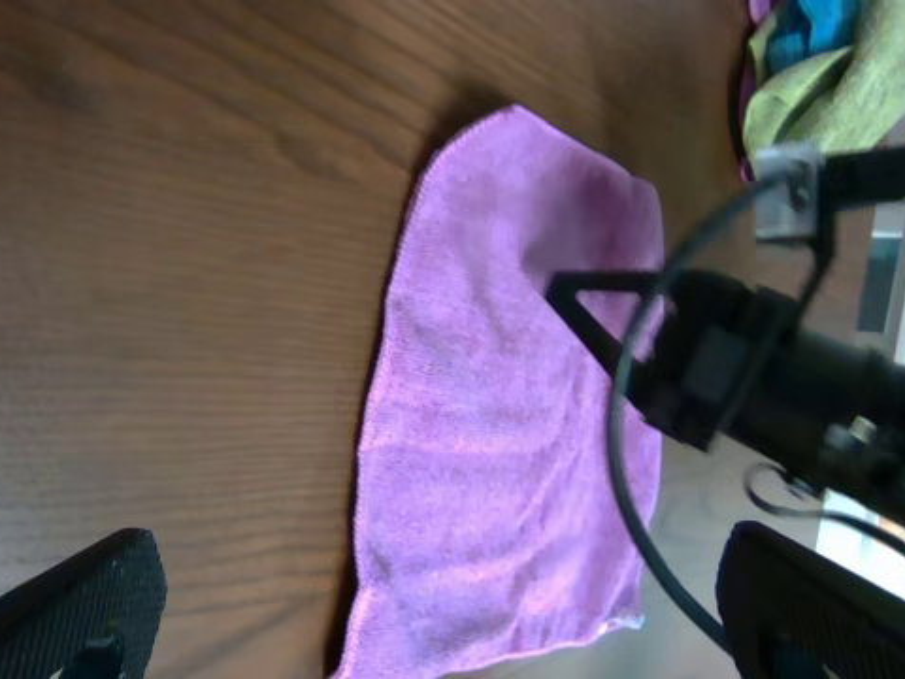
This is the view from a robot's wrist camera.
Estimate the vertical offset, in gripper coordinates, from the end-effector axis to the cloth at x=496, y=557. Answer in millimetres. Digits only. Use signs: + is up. -197
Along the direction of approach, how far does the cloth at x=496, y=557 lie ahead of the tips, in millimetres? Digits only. 192
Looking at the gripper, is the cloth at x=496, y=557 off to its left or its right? right
